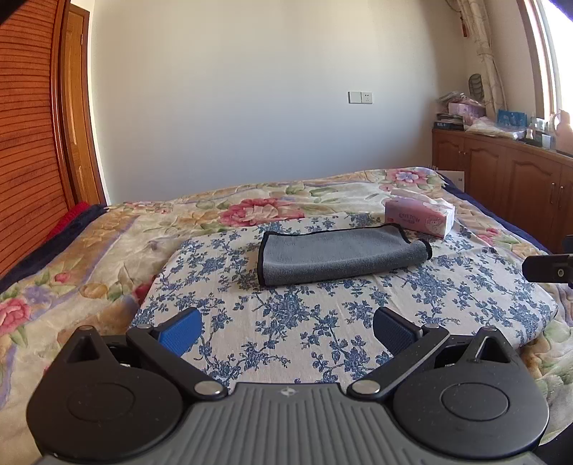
Estimate depth: pixel [201, 118].
A: 2.441m
B: 1.015m
C: 1.574m
-> C
Depth of pixel [326, 191] from the viewer?
A: 0.975m
B: 0.533m
C: 1.781m
-> A
So how far is pixel [114, 170] from pixel [201, 118]?
A: 1.300m
B: 2.157m
C: 0.784m
D: 0.473m
-> C
Tell me if pixel [114, 170] is farther away than pixel [290, 304].
A: Yes
B: No
-> A
